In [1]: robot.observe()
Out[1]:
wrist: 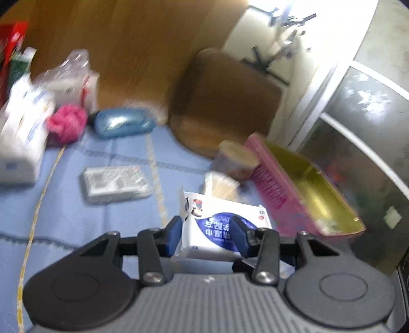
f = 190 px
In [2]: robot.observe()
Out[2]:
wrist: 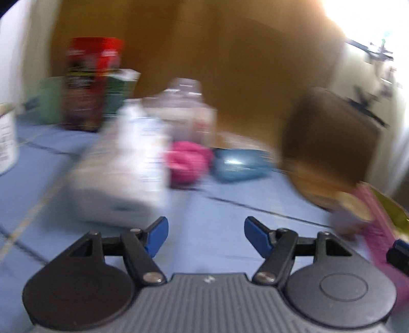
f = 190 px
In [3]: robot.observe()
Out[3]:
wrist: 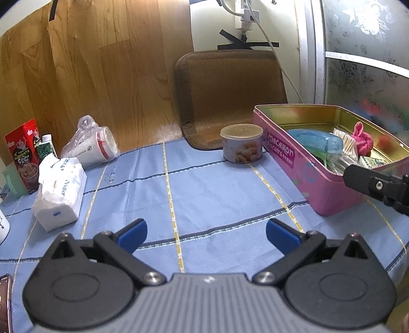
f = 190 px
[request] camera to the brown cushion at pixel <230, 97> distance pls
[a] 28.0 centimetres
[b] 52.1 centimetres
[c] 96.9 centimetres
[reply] b
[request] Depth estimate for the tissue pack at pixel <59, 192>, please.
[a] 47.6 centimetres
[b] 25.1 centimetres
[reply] b
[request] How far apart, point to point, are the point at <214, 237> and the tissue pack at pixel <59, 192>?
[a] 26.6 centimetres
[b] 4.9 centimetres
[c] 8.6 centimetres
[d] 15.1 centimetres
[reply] a
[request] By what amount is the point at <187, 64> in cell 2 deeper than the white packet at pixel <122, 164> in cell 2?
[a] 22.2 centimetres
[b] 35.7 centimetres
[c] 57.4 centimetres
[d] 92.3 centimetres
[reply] a
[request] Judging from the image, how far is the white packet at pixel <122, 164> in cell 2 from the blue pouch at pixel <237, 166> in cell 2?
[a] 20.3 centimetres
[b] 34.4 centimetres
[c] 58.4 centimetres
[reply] a
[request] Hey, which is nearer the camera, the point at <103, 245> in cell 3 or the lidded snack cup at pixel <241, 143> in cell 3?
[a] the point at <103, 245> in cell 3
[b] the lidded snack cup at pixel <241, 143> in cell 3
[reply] a
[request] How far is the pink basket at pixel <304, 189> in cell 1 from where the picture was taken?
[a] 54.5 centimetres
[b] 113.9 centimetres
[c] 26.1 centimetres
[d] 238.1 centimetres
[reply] a
